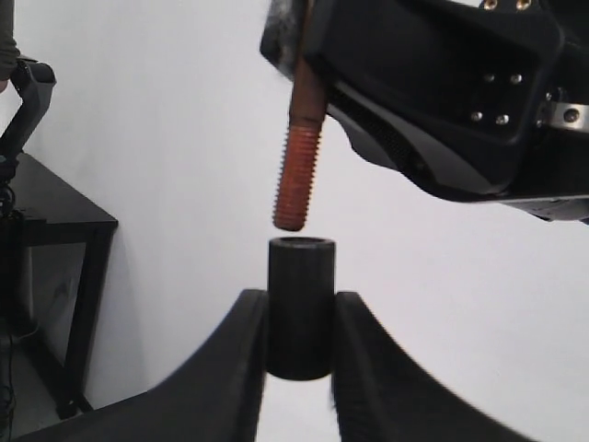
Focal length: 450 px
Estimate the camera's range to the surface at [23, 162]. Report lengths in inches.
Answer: 70.5in
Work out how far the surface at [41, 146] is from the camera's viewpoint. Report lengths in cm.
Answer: 178.8cm
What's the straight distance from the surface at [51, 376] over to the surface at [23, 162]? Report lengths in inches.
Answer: 32.0in
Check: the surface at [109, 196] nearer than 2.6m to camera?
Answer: Yes
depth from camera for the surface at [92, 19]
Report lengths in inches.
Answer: 57.5in
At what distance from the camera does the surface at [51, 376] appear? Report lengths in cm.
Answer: 165.4cm
